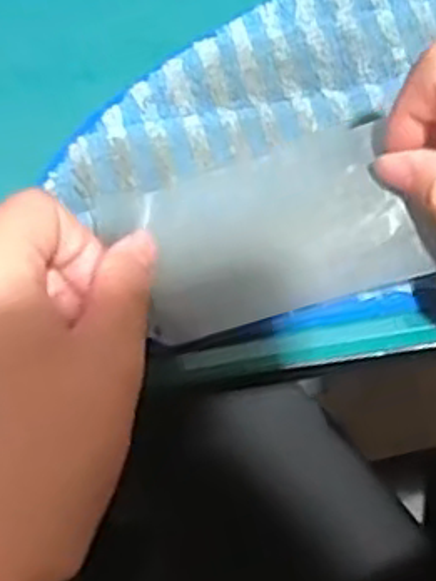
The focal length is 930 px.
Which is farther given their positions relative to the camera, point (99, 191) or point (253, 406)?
point (253, 406)

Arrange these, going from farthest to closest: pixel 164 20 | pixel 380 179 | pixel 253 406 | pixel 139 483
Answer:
pixel 164 20 > pixel 253 406 > pixel 139 483 > pixel 380 179

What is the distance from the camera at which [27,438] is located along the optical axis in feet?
0.809

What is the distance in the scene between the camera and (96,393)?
26.1 centimetres

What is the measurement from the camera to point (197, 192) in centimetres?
30.9

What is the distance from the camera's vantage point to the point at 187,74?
13.75 inches

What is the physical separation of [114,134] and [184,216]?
0.053m

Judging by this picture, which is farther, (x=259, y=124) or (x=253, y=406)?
(x=253, y=406)

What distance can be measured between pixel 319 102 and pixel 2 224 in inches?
5.19

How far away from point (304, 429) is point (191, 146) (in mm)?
237

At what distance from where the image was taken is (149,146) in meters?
0.338

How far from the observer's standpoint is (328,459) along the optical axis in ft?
1.702

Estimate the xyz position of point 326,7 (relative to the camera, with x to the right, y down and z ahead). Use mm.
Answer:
(41, -106, 354)

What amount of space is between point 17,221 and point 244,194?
0.251 ft

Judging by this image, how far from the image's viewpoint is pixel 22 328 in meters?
0.253

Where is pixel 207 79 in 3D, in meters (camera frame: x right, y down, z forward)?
(-0.003, -0.077, 0.347)

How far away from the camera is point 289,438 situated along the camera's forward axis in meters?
0.511

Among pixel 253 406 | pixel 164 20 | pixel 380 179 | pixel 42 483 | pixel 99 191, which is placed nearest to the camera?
pixel 42 483

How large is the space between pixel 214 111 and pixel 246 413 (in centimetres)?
20.9

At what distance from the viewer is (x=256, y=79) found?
345 mm

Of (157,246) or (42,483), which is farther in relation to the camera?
(157,246)

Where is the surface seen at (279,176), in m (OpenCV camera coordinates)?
(0.020, -0.037, 0.306)
